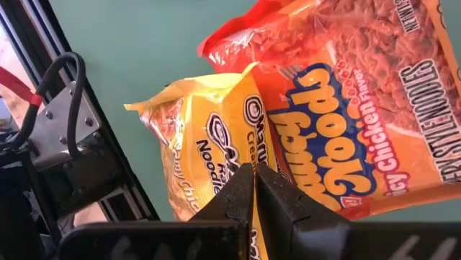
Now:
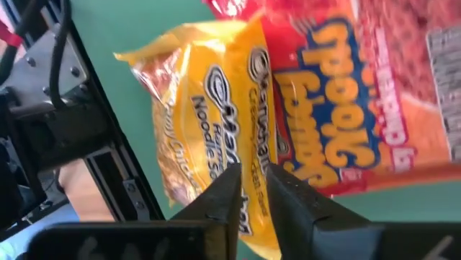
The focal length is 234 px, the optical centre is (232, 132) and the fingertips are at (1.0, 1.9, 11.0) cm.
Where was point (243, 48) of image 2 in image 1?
[238, 97]
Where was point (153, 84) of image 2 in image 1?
[160, 130]
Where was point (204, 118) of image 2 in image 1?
[209, 158]
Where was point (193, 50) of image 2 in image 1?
[194, 100]
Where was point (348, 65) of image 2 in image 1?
[334, 102]
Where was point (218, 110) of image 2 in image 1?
[221, 151]
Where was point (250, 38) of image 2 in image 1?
[243, 88]
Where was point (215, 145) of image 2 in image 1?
[221, 182]
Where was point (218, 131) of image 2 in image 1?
[223, 170]
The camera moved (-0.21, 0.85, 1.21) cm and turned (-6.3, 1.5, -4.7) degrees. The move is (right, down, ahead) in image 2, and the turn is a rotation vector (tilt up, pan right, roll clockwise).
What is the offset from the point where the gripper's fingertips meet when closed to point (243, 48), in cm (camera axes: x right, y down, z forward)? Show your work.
In image 1: (238, 97)
Lens distortion: small
Corrected for the turn = (238, 97) rotated by (6.3, -1.5, 4.7) degrees = (236, 71)
Parallax in y = 71 - 48 = 23 px
Pixels from centre = 71 - 132 = -61 px
Depth = (focal length * move down - pixels from centre * move ahead) / parallax = (234 * 0.85 - (-61) * 1.21) / 23 = (198.9 - (-73.81)) / 23 = 272.71 / 23 = 11.9 cm
Right of the camera = (x - centre x) * depth / focal length = (243 - 232) * 11.9 / 234 = 0.6 cm
Down from the camera = (y - centre y) * depth / focal length = (48 - 132) * 11.9 / 234 = -4.3 cm
From the fingertips = (right, down, depth) - fingertips = (0.6, -4.3, 11.9) - (1.0, 1.9, 11.0) = (-0.4, -6.2, 0.9) cm
Between the fingers? no
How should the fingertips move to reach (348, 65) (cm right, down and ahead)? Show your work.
In image 1: (334, 102)
Lens distortion: small
Corrected for the turn = (334, 102) rotated by (6.3, -1.5, 4.7) degrees = (332, 84)
Parallax in y = 84 - 65 = 19 px
Pixels from centre = 84 - 132 = -48 px
Depth = (focal length * move down - pixels from centre * move ahead) / parallax = (234 * 0.85 - (-48) * 1.21) / 19 = (198.9 - (-58.08)) / 19 = 256.98 / 19 = 13.5 cm
Right of the camera = (x - centre x) * depth / focal length = (348 - 232) * 13.5 / 234 = 6.7 cm
Down from the camera = (y - centre y) * depth / focal length = (65 - 132) * 13.5 / 234 = -3.9 cm
From the fingertips = (right, down, depth) - fingertips = (6.7, -3.9, 13.5) - (1.0, 1.9, 11.0) = (5.7, -5.8, 2.5) cm
Between the fingers? no
